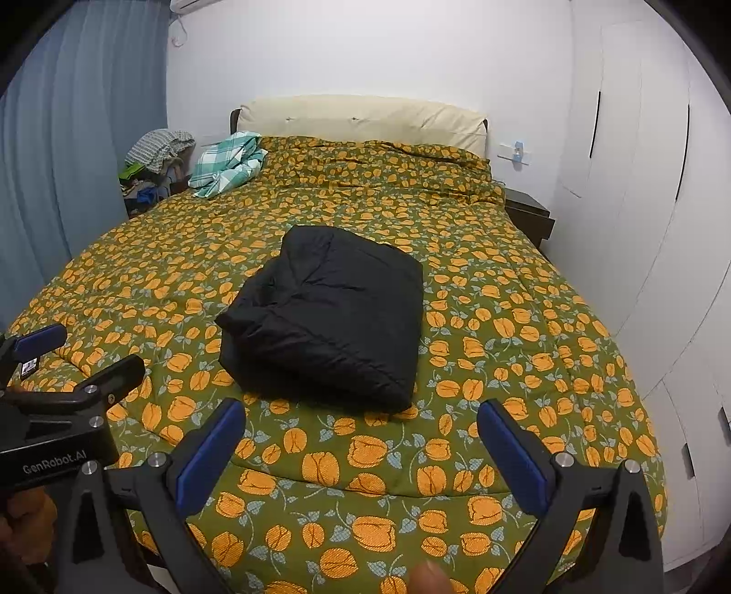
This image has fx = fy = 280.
The spot at pixel 470,281 sits 66.2 centimetres from the camera.
The spot at pixel 327,140 sits 145.5 centimetres from the camera.
The spot at pixel 484,151 sits 142.7 centimetres from the camera.
The spot at pixel 251,365 sits 38.1 centimetres from the camera.
The spot at pixel 386,316 sits 42.8 centimetres from the camera.
The spot at pixel 368,96 sits 135.4 centimetres from the camera.
In this image, the depth of the spot at pixel 491,512 is roughly 26.8 centimetres.
Measured in 3D, the distance from the spot at pixel 491,512 to the spot at pixel 386,316 is 32.7 centimetres.
